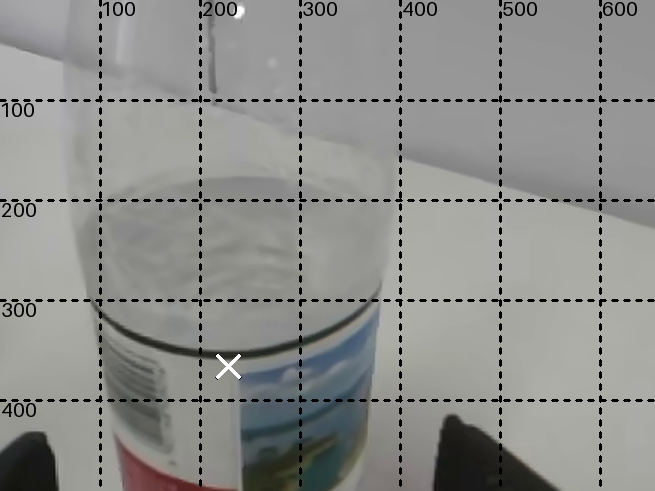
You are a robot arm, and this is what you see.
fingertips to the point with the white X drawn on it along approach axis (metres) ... 0.02
